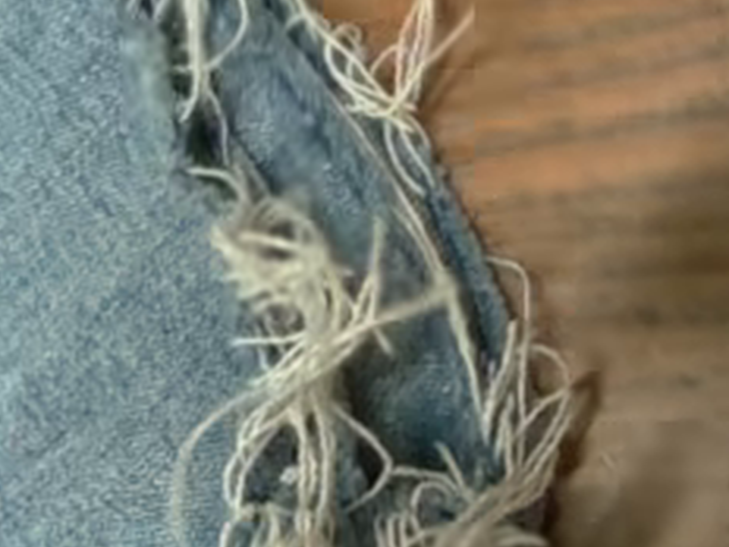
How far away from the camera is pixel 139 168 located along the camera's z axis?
0.369 feet

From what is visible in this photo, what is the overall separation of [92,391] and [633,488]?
0.059m

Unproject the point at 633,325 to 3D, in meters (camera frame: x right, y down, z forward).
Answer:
(0.024, 0.005, 0.094)

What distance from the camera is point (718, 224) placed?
0.302 ft

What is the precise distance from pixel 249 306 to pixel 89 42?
1.43 inches

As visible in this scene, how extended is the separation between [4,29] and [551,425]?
0.255ft

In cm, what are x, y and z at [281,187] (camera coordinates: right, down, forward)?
(-0.9, -0.9, 10.7)

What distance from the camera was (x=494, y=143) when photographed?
10.1 cm

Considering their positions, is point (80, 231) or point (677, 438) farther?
point (80, 231)

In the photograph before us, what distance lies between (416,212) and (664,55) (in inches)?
1.07

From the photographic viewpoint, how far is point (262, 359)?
0.106m

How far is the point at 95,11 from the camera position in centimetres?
11.5

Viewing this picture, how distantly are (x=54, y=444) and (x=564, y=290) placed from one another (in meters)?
0.060

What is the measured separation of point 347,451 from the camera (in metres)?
0.098

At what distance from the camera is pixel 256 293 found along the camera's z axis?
0.106m

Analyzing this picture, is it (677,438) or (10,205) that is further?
(10,205)

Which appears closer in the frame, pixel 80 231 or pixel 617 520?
pixel 617 520

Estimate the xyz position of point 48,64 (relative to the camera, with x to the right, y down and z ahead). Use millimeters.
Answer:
(-37, -24, 117)

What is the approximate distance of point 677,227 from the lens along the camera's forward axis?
0.306 feet

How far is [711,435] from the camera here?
9.1cm
